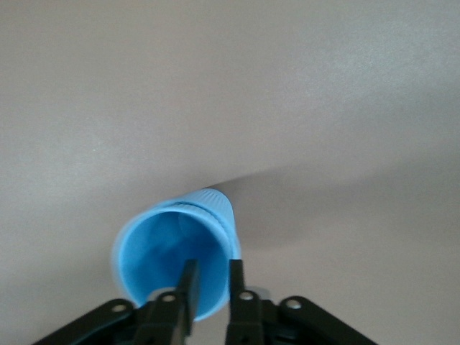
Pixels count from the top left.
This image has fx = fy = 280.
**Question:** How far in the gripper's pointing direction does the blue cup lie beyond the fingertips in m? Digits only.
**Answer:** 0.056

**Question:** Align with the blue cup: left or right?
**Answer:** left

